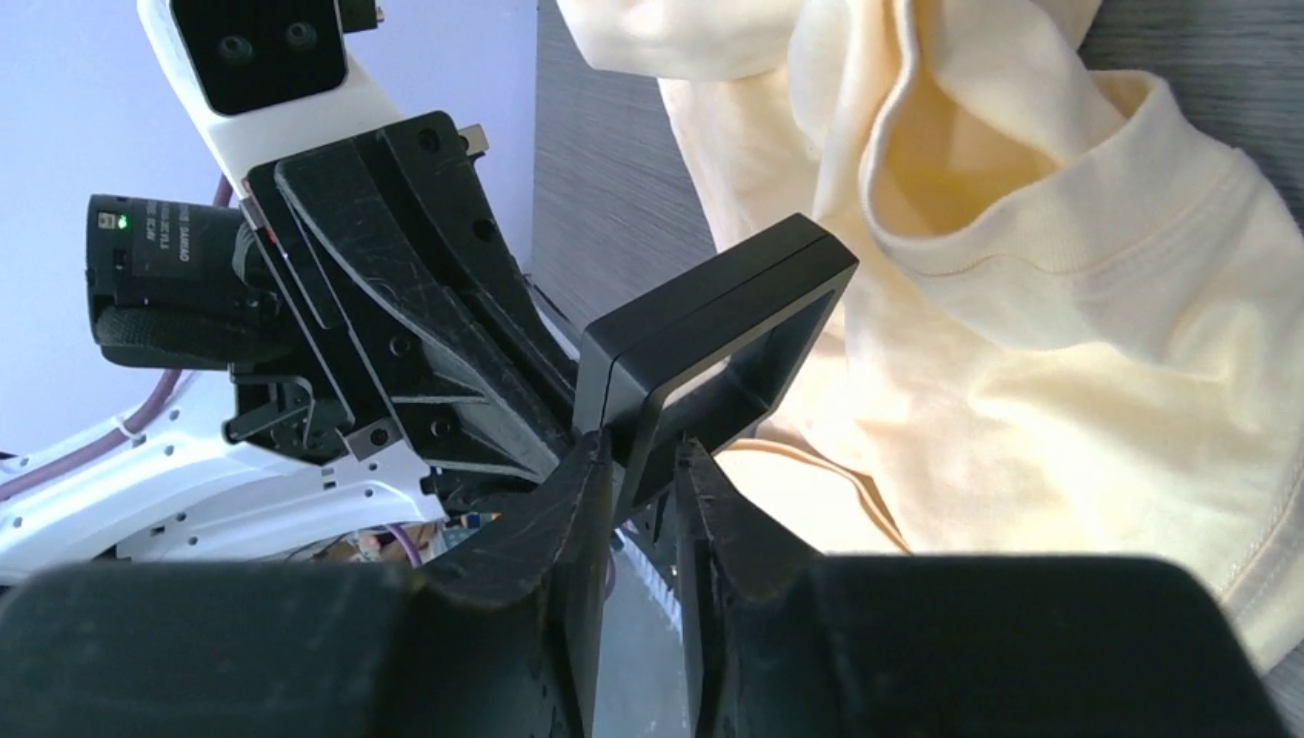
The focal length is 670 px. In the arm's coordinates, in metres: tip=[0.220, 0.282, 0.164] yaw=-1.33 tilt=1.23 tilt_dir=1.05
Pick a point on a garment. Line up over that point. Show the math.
Garment: at (1043, 403)
Where the gripper would land: (642, 446)
Gap right in the picture ≈ 0.000 m
Gap up in the picture ≈ -0.004 m
Picture right, in the arm's axes = (cos(yaw), sin(yaw)) = (cos(-1.33), sin(-1.33)) = (0.238, -0.971)
Picture up, in the arm's axes = (-sin(yaw), cos(yaw)) = (0.971, 0.238)
Move = gap right · picture right + gap up · picture up = 0.000 · (0.238, -0.971) + (-0.004) · (0.971, 0.238) = (-0.004, -0.001) m
New position = tip + move = (0.220, 0.282) + (-0.004, -0.001) = (0.216, 0.281) m
Distance to move = √((-0.004)² + (-0.001)²) = 0.004 m
Lined up before the move (within 0.02 m)? 0.004 < 0.02, so yes
